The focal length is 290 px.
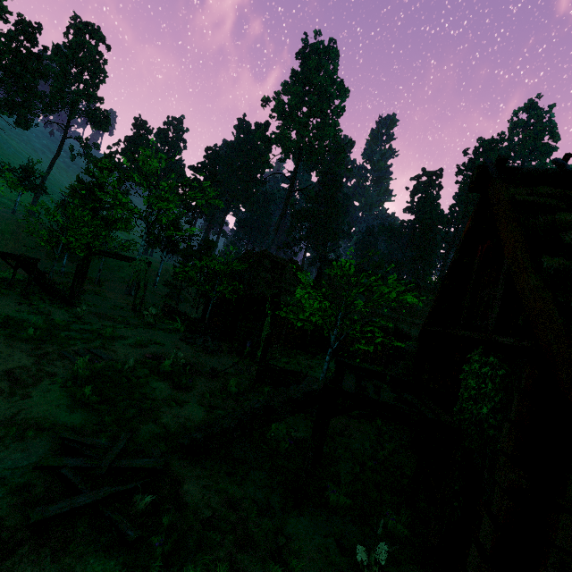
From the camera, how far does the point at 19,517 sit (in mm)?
3709

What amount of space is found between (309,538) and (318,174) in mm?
65401

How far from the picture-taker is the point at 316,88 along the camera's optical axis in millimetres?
55594

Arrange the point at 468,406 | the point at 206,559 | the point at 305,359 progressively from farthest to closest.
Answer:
the point at 305,359 → the point at 468,406 → the point at 206,559

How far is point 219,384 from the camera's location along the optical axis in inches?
401

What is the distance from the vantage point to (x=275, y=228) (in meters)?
58.7

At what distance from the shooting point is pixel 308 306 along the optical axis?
799 cm

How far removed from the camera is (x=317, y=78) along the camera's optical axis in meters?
53.8

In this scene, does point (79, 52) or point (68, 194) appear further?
point (79, 52)

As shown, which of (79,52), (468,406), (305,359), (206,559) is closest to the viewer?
(206,559)

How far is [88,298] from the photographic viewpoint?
19.2m

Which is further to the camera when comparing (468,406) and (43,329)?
(43,329)

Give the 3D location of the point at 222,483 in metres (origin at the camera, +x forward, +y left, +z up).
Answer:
(5.09, 1.14, -3.53)

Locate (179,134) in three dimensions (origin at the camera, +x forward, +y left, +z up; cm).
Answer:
(6303, 2354, 3339)

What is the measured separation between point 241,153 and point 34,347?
61933 millimetres

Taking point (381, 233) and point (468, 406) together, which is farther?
point (381, 233)

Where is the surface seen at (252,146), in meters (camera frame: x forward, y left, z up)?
(64.06, 7.51, 31.33)

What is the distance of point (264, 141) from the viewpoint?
55.7 m

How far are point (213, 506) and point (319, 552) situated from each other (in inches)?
68.4

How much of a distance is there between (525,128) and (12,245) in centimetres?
9291

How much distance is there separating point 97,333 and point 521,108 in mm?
86106

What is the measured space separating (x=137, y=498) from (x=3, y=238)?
39.4 metres

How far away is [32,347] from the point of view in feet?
28.9
